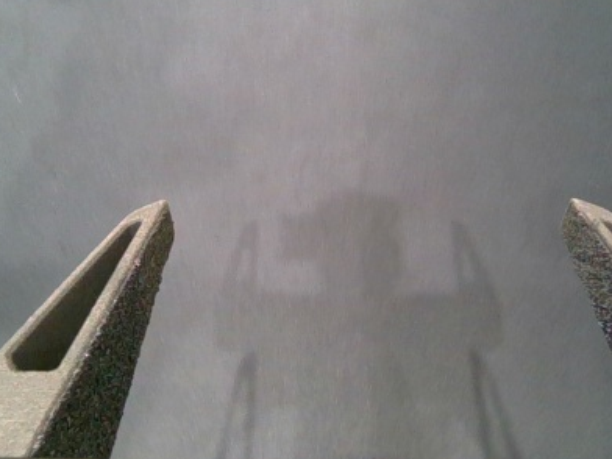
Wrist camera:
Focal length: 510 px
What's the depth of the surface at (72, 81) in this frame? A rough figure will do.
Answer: About 30 cm from the camera.
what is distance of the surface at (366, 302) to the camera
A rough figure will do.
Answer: That's 24 cm.
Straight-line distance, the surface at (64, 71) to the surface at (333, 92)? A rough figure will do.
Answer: The distance is about 16 cm.
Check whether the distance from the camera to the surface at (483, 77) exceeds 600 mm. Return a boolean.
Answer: false
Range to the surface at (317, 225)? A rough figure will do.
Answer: The camera is 25 cm from the surface at (317, 225).
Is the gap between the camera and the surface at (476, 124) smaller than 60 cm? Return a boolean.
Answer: true
